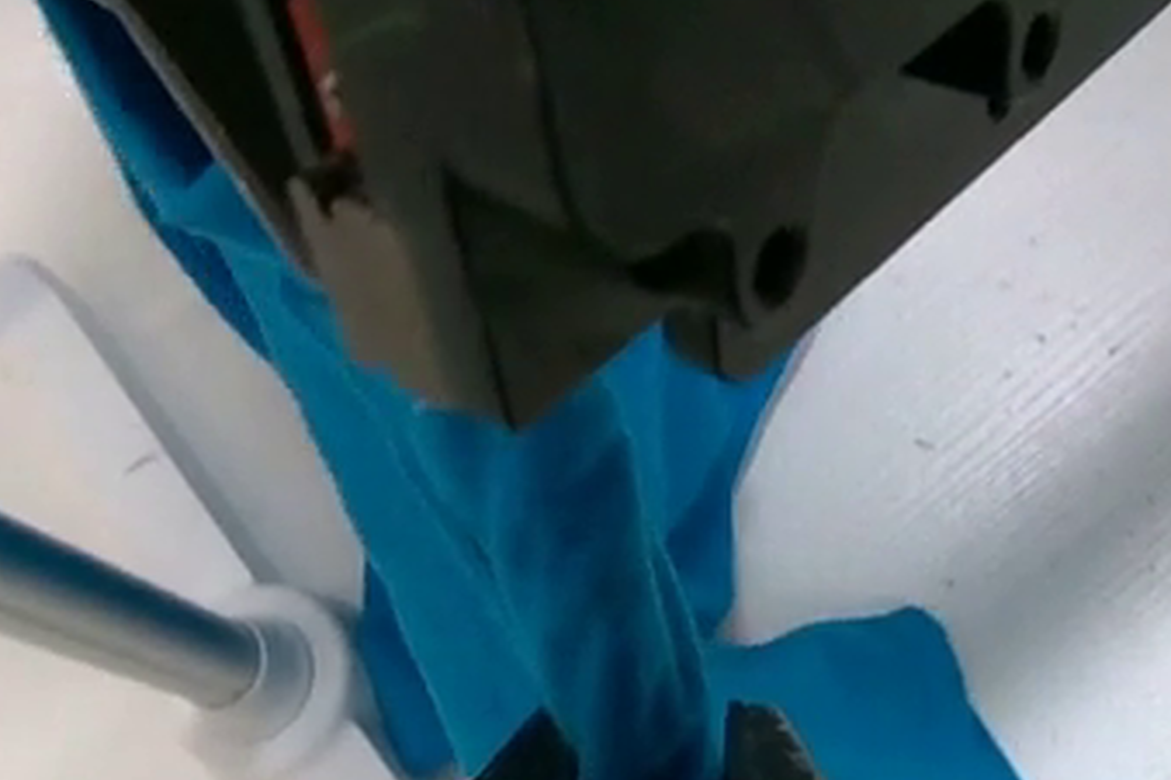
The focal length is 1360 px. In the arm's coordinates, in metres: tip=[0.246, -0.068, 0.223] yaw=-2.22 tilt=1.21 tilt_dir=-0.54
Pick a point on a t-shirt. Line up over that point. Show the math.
T-shirt: at (601, 556)
Going straight down, the gripper lands at: (660, 721)
Gap right in the picture ≈ 0.007 m, after correcting for the viewing angle (in raw pixels, the point is left of the landing spot)
Gap up in the picture ≈ 0.006 m
Picture right, in the arm's axes = (cos(yaw), sin(yaw)) = (cos(-2.22), sin(-2.22)) = (-0.605, -0.797)
Picture up, in the arm's axes = (-sin(yaw), cos(yaw)) = (0.797, -0.605)
Move = gap right × picture right + gap up × picture up = 0.007 × (-0.605, -0.797) + 0.006 × (0.797, -0.605) = (0.001, -0.009) m
Target = tip + move = (0.246, -0.068) + (0.001, -0.009) = (0.247, -0.077) m
Length of the move = √(0.001² + (-0.009)²) = 0.009 m
Lined up to begin with (within 0.02 m)? 0.009 < 0.02, so yes
